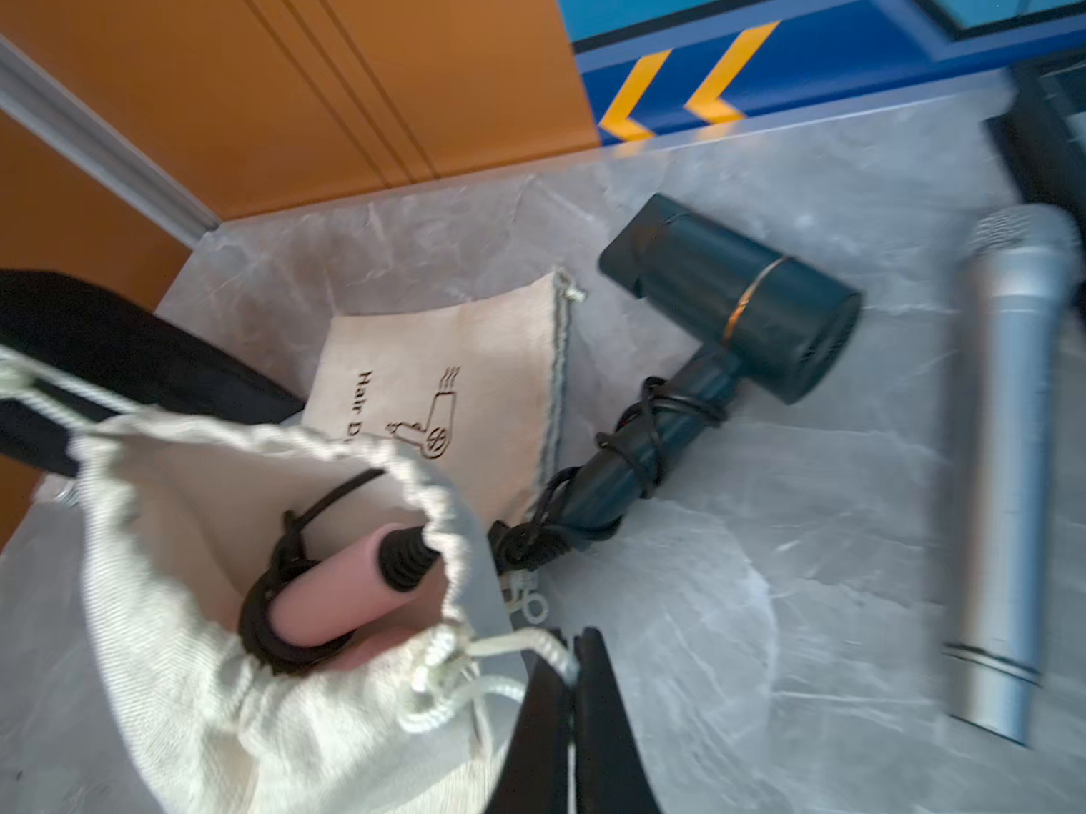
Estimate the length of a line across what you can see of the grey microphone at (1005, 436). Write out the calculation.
True size ≈ 22.7 cm
Edges: (972, 723), (1033, 204)
Size in pixels = sqrt((1033 - 972)^2 + (723 - 204)^2) = 523 px
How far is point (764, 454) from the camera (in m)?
0.279
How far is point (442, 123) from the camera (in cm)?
50.3
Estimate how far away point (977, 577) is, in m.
0.201
